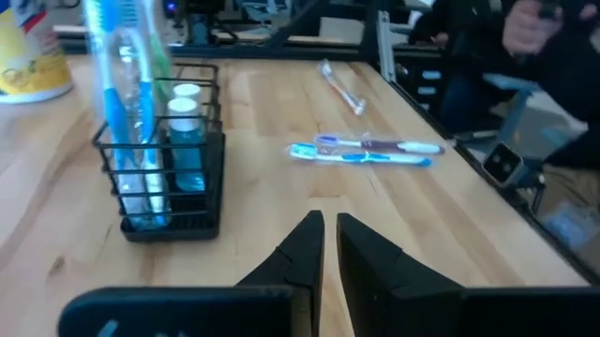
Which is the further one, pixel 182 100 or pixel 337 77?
pixel 337 77

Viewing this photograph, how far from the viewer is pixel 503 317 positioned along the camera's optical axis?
3.6cm

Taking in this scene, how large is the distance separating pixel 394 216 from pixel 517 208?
0.150 meters

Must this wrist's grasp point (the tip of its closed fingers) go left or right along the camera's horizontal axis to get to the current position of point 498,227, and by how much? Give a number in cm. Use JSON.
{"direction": "right", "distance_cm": 19.3}

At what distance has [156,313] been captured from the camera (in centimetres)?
3.6

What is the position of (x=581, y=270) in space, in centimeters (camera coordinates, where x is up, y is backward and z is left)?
(-9.2, -28.0, -26.0)

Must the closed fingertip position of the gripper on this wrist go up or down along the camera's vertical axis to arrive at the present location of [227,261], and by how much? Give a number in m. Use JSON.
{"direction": "down", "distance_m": 0.057}

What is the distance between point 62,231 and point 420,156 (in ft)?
1.309

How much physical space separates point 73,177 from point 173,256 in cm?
15.9

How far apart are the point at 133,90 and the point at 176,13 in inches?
19.04

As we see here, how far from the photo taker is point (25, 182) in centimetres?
30.1

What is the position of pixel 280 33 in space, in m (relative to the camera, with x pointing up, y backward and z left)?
(0.285, -0.621, 0.045)

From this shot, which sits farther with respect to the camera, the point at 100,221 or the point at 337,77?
the point at 337,77

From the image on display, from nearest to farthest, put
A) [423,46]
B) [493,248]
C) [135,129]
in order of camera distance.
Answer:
[135,129] → [493,248] → [423,46]

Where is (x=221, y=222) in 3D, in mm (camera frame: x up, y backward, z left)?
(-48, -287, 76)

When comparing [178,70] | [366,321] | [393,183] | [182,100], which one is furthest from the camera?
[178,70]

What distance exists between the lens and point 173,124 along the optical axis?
24.8 cm

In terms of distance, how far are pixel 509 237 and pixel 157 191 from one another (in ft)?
1.088

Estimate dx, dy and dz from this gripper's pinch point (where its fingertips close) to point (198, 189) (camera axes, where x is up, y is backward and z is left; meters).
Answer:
(0.004, -0.147, 0.099)

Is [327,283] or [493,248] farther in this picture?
[493,248]

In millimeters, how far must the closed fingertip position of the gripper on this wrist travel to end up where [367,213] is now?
212

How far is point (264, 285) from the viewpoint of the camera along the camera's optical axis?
5.9cm

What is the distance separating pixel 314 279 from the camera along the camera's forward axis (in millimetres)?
63

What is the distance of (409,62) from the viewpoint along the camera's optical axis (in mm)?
702

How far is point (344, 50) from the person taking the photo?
686mm

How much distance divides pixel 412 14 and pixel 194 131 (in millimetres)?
1000

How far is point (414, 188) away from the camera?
35.1 cm
